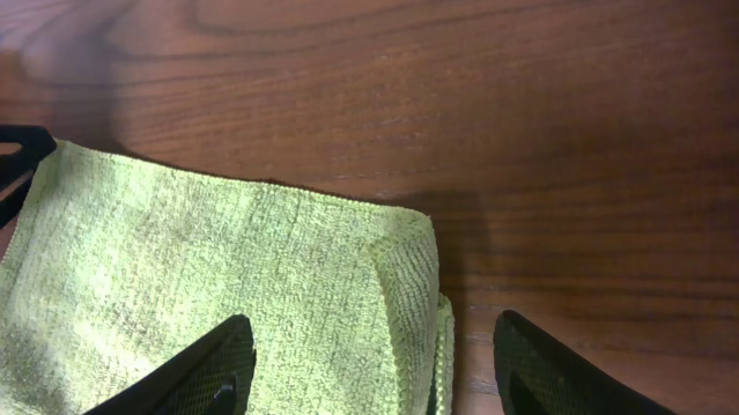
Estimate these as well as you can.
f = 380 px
Input: Depth reading at pixel (507,360)? (Unit: centimeters) Number only.
Output: 8.7
Input: How far does pixel (512,208) lie from the point of view of this shot? (Unit: centimeters) Number only.
Output: 14.0
Input: How far do you reckon pixel (715,326) is from pixel (512,208)? (Unit: centimeters) Number only.
Output: 6.7
